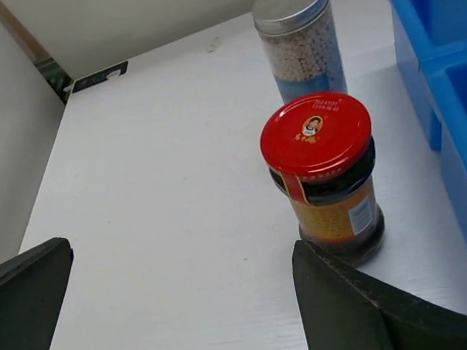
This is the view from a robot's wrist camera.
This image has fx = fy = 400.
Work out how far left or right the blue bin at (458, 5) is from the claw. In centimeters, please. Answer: 24.9 cm right.
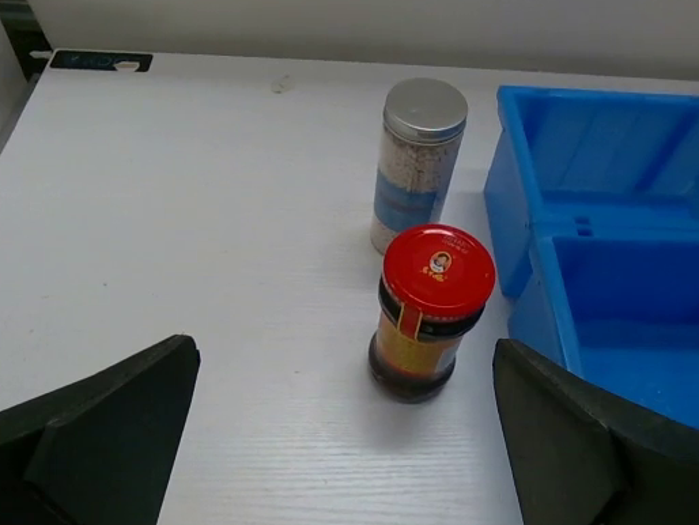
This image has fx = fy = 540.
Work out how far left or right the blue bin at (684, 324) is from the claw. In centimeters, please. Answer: 28.2 cm right.
